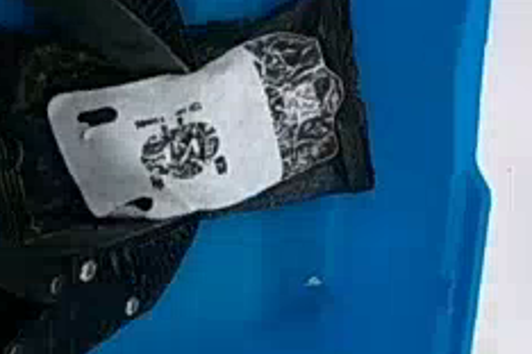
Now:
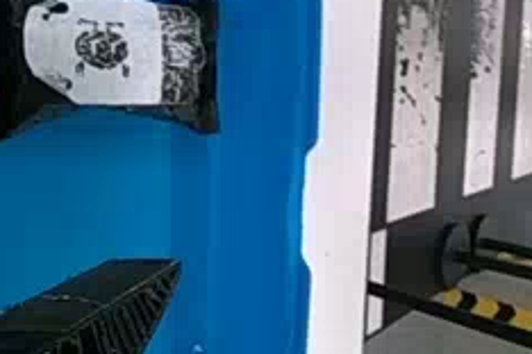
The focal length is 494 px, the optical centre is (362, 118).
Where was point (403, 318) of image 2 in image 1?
out of view
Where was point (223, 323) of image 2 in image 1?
[352, 255]
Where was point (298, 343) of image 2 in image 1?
[464, 306]
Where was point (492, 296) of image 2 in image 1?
out of view
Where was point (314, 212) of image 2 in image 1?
[495, 108]
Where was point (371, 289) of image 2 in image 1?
out of view
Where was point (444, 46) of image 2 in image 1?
out of view
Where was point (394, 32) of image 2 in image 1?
out of view
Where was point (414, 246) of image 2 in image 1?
out of view
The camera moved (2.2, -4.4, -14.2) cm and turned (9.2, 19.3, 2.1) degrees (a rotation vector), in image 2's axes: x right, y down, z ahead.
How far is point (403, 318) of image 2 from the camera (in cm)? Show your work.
Same point in image 1: out of view, so can't triangulate
Depth ≈ 212.1 cm
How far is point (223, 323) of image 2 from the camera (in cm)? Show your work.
Same point in image 1: (352, 255)
Lens distortion: small
With the camera's turn undone = (352, 255) rotated by (-9.2, -19.3, -2.1) degrees = (179, 362)
Parallax in x = 179 - 223 = -44 px
Pixels from centre = 179 - 362 = -183 px
Depth = (focal length × move right - pixels from centre × move ahead) / parallax = (494 × 2.2 - (-183) × (-14.2)) / (-44) = (1086.8 - 2598.6) / (-44) = -1511.8 / (-44) = 34.4 cm
